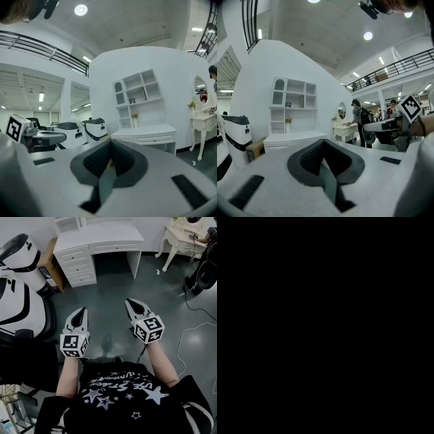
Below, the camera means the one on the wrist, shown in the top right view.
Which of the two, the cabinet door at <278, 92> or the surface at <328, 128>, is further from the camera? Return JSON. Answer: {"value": "surface at <328, 128>"}
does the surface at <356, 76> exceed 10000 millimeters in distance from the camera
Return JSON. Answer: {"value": false}
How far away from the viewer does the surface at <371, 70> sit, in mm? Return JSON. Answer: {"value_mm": 4946}
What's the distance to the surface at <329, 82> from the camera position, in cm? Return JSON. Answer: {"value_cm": 214.8}
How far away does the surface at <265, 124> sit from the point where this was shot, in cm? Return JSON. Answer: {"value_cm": 98.6}
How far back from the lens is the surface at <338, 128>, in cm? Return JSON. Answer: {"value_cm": 176.7}
